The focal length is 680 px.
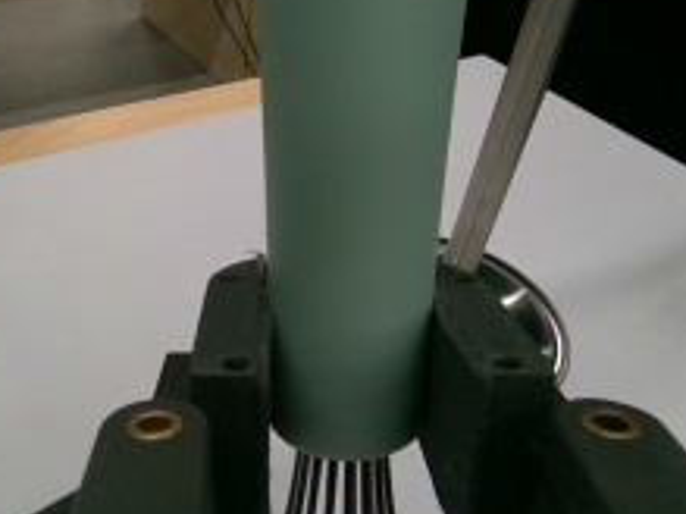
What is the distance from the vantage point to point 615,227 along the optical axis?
51.0 cm

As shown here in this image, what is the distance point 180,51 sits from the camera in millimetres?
1960

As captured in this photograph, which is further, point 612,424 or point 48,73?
point 48,73

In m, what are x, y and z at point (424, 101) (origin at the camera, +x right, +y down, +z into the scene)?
(0.009, -0.017, 0.077)

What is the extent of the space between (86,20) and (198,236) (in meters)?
1.886

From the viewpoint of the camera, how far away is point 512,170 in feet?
1.151

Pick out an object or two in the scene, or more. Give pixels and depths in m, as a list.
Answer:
- handle (361, 170): 0.077 m

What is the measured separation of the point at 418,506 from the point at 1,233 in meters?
0.280

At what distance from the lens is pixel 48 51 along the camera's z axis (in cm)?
182.9

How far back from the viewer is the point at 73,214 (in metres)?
0.411

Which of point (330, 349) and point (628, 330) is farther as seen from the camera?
point (628, 330)

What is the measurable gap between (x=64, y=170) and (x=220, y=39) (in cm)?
143.9

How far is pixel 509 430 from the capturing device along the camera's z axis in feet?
0.252

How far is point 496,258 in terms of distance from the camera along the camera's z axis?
0.443 metres

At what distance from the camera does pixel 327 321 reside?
8.5cm

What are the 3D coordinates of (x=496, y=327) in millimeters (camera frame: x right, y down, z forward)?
(19, 9, 87)

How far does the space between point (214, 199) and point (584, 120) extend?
365mm
